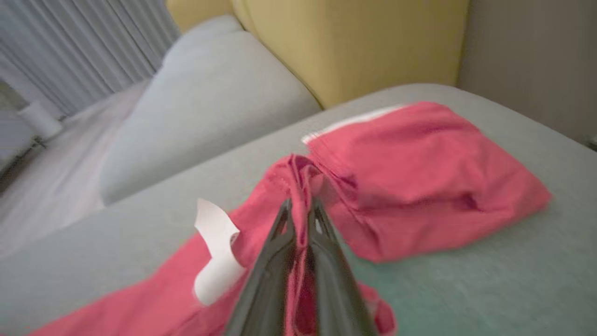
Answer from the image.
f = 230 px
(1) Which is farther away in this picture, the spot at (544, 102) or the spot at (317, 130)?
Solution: the spot at (544, 102)
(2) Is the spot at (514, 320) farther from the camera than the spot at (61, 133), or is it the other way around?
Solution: the spot at (61, 133)
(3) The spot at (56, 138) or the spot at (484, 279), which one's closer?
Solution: the spot at (484, 279)
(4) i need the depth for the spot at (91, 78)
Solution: 2.791 m
